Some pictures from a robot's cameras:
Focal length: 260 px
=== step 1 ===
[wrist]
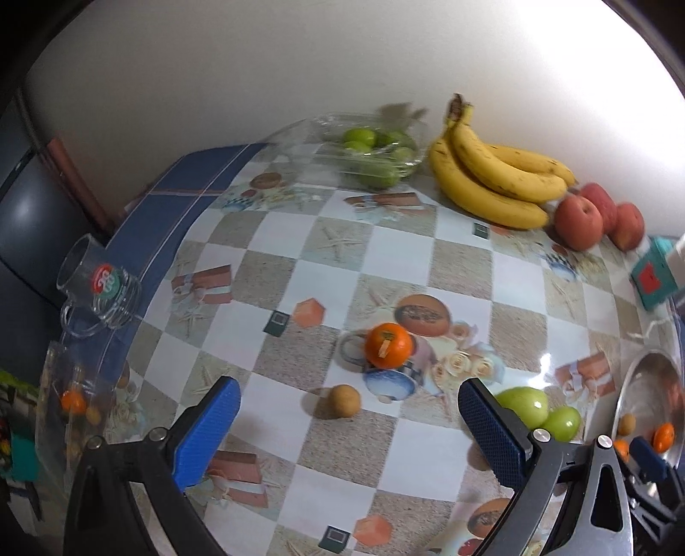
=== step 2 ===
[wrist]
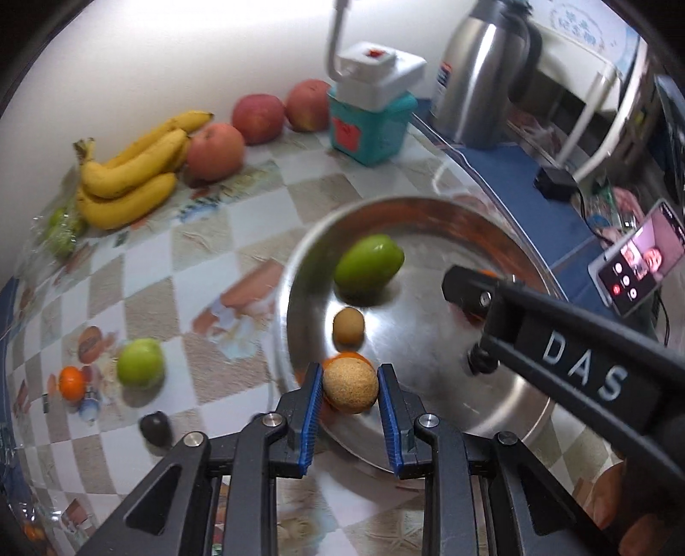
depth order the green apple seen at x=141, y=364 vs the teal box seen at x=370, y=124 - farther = teal box
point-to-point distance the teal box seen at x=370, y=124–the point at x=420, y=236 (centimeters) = 13
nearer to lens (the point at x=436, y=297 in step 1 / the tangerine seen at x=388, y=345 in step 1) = tangerine seen at x=388, y=345 in step 1
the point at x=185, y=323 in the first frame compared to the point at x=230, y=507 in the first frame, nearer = point at x=230, y=507 in the first frame
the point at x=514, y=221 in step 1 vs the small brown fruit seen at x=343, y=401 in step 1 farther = point at x=514, y=221 in step 1
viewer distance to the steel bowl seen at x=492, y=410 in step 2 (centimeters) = 18
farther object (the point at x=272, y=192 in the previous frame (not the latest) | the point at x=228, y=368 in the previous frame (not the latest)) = point at x=272, y=192 in the previous frame (not the latest)
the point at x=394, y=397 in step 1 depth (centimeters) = 20
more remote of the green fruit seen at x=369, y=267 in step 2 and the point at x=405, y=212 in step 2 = point at x=405, y=212 in step 2
